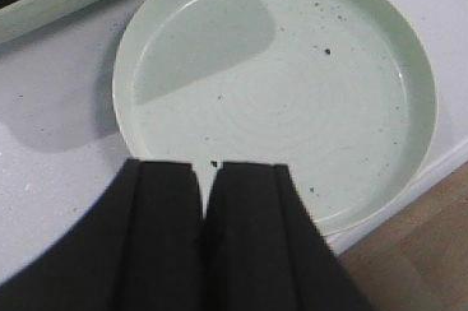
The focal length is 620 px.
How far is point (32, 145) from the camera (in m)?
0.354
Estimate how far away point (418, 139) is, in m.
0.349
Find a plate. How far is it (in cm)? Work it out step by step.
Location: (267, 57)
Endpoints: (125, 30), (432, 135)
Apparent size = √((432 - 125)² + (135 - 30)²) = 324 px
Real size ≈ 18.4 cm
Depth = focal length · real size / apparent size = 620 · 18.4 / 324 = 35.2 cm
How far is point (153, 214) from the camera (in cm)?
9.6
